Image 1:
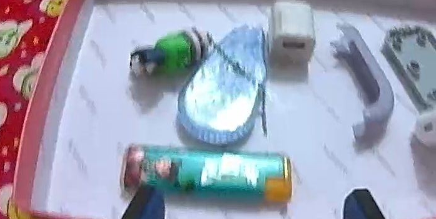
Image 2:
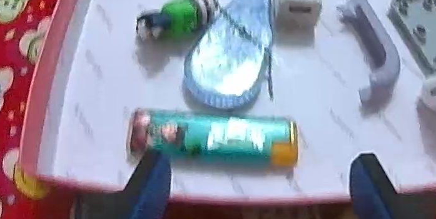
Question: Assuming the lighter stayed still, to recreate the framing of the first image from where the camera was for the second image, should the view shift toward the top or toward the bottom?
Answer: toward the top

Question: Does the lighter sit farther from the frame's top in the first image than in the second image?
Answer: yes

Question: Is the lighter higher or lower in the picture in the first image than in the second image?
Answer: lower

